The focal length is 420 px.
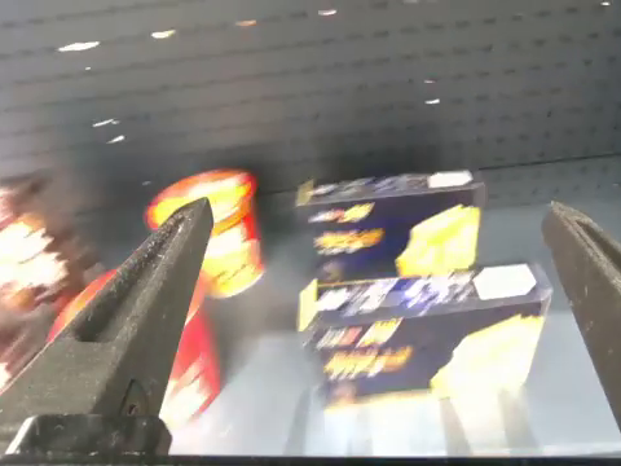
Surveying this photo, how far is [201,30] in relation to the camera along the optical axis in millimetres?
454

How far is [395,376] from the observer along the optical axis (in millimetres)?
310

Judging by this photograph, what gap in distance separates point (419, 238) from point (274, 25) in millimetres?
262

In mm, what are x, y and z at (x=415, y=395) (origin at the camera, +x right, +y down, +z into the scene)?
(84, 129, 327)

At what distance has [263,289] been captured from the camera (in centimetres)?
44.9

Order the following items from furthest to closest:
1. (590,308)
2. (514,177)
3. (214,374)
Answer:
(514,177) → (214,374) → (590,308)

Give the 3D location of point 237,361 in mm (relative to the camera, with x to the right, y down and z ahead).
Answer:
(-65, 116, 383)

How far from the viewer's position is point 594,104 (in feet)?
1.417

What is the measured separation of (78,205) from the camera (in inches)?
23.89

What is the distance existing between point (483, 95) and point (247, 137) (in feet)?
0.905

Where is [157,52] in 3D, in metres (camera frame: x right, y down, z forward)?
(-0.166, -0.197, 0.476)

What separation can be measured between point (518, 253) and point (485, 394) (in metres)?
0.180

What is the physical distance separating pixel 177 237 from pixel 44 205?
0.399 metres

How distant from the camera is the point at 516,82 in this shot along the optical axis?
0.432 m

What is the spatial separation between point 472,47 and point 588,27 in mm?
109

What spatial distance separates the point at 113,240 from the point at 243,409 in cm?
30.0

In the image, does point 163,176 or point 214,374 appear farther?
point 163,176

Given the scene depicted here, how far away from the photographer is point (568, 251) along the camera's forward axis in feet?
0.352

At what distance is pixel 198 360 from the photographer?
0.323m

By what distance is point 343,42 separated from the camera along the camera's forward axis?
1.429ft

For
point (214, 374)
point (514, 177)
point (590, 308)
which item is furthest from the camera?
point (514, 177)

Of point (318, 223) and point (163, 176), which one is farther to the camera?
point (163, 176)
